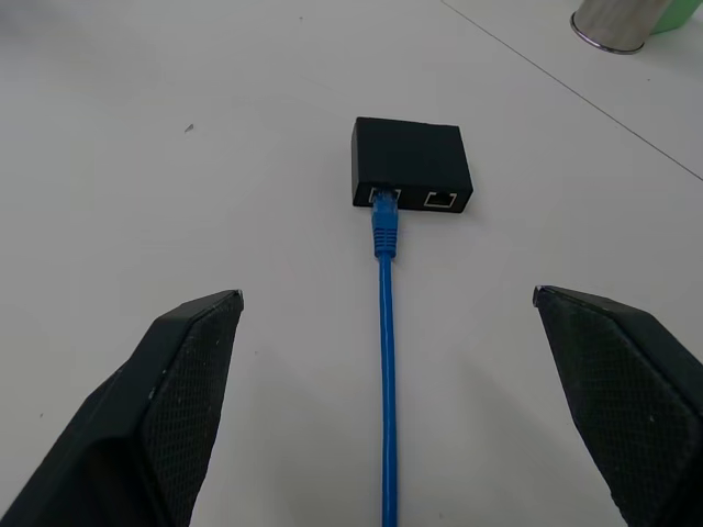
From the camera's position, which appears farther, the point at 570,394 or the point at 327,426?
the point at 327,426

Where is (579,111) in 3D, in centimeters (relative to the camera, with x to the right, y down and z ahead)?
(15.7, -10.2, 28.9)

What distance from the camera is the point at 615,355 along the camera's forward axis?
73mm

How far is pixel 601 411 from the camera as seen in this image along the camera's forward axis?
0.077 m

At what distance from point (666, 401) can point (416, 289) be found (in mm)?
126

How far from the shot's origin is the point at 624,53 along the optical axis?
343mm

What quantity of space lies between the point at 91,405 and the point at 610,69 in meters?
0.392

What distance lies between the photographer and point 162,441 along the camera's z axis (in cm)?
6.2

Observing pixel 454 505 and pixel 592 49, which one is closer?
pixel 454 505

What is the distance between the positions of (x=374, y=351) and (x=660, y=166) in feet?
0.768

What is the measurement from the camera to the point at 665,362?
6.5 centimetres

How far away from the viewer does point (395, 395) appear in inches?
6.07

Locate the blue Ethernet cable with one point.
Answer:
(386, 363)

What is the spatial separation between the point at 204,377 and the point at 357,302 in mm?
105

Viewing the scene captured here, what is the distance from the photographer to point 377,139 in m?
0.212

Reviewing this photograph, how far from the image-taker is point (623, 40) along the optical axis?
1.104 ft

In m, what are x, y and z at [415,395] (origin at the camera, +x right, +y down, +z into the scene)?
(0.025, 0.048, 0.157)

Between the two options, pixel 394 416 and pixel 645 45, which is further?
pixel 645 45
